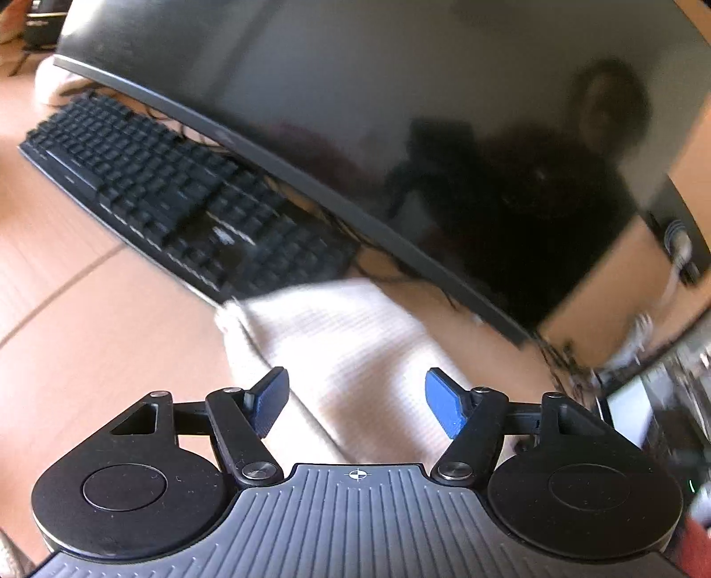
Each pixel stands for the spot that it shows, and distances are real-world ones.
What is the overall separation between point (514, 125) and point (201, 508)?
11.05 inches

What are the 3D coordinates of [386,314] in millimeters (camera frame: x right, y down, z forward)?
(21, 17, 249)

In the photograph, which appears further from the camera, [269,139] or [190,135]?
[190,135]

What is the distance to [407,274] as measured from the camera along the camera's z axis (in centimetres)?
44.4

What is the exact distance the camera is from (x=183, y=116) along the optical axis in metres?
0.26

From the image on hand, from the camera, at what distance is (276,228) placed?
0.29 meters

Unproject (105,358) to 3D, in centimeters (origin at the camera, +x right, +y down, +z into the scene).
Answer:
(-17.8, 4.7, 18.0)

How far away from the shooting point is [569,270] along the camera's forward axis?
0.837 feet

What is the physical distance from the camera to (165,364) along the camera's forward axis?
0.20 m

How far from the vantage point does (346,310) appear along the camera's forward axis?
0.774 feet

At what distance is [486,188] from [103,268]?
0.33m

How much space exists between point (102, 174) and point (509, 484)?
365mm

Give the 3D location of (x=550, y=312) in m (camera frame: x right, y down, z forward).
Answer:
(0.182, 0.020, 0.277)

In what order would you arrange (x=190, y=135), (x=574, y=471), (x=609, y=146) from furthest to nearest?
(x=190, y=135) → (x=609, y=146) → (x=574, y=471)

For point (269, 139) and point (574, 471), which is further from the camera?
point (269, 139)

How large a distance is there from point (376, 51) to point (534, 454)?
26.8 centimetres

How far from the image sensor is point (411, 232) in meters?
0.28

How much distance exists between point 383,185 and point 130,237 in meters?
0.23

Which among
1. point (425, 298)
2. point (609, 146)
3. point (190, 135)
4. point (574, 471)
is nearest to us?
point (574, 471)

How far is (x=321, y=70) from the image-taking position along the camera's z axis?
0.732 ft

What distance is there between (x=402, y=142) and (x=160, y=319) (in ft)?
0.77

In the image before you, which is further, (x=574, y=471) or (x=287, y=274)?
(x=287, y=274)

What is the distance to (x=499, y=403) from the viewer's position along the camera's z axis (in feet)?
0.29
